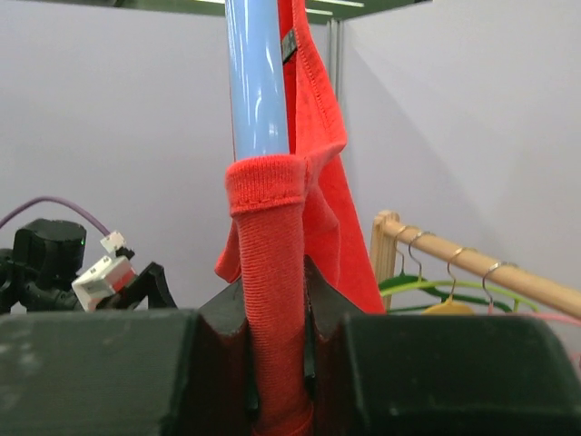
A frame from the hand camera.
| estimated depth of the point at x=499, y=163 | 68 centimetres |
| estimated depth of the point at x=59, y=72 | 71 centimetres |
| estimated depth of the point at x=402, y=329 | 3 centimetres |
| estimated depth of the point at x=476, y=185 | 72 centimetres |
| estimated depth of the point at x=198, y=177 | 88 centimetres |
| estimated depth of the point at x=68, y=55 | 71 centimetres |
